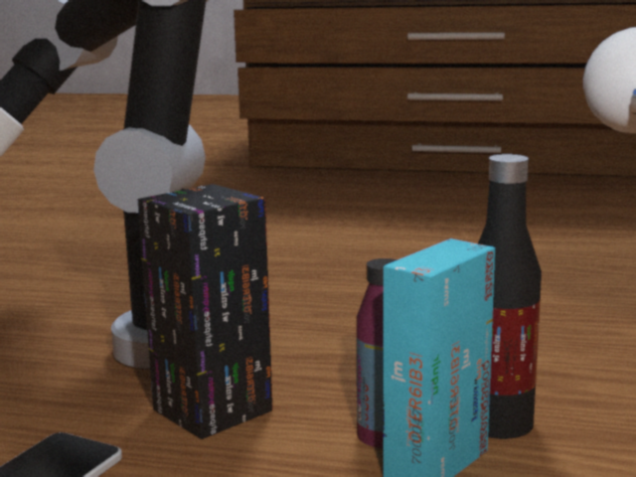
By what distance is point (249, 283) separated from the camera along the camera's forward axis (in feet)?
2.512

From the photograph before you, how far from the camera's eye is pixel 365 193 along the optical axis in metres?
1.623

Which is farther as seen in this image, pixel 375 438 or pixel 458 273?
pixel 375 438

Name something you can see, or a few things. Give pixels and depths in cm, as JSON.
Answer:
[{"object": "bottle", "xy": [512, 300], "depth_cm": 72.3}]

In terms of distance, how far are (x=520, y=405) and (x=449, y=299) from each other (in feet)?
0.510

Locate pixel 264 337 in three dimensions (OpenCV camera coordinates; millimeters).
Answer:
(-46, 86, 789)

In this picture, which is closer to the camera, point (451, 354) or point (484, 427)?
point (451, 354)

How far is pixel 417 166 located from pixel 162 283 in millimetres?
1073

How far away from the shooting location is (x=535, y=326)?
29.14 inches

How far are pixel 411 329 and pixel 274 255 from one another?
63.4 cm

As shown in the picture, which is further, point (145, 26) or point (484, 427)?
point (145, 26)

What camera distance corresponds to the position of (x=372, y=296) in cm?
72.2

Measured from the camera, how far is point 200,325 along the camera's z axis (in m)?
0.739

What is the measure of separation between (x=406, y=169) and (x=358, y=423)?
1065 millimetres

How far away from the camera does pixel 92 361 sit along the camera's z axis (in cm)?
92.7

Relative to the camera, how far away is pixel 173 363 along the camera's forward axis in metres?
0.774

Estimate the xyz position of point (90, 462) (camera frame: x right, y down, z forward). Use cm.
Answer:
(-17.8, 17.6, 71.6)

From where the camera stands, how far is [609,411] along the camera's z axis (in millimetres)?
800
